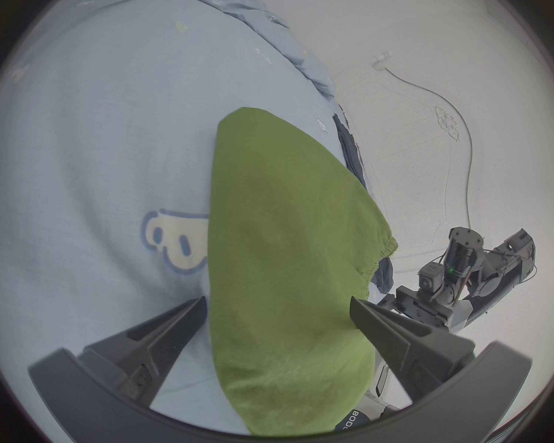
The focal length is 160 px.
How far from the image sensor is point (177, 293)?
70mm

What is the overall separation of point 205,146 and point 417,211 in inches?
35.03

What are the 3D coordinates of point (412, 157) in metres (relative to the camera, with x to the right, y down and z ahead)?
(0.694, -0.330, 0.610)

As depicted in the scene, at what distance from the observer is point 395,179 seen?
2.225 feet

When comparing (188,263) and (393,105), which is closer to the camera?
(188,263)

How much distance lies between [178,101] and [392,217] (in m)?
0.901

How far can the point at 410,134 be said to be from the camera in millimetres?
607

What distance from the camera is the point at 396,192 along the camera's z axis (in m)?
0.677

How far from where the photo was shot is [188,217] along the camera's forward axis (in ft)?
0.284

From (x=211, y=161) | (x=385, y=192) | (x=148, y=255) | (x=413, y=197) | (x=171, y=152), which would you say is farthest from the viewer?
(x=385, y=192)

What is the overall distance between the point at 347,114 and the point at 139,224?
120.3cm

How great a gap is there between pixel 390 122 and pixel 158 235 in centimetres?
109.7

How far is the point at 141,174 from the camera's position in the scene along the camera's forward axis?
2.72 inches

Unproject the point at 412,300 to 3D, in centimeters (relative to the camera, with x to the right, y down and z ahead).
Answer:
(21.0, 12.2, 17.8)

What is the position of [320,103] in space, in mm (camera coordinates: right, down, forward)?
(158, -429, 478)

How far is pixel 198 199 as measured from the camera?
0.307 feet

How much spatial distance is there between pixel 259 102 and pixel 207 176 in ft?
0.499

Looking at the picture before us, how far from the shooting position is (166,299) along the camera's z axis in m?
0.065

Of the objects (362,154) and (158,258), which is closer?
(158,258)

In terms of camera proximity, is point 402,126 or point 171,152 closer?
point 171,152

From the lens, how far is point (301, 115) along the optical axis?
11.09 inches

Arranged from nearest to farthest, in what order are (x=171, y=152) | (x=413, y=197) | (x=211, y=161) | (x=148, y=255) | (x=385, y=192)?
(x=148, y=255) → (x=171, y=152) → (x=211, y=161) → (x=413, y=197) → (x=385, y=192)

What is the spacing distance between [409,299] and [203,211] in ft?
0.987
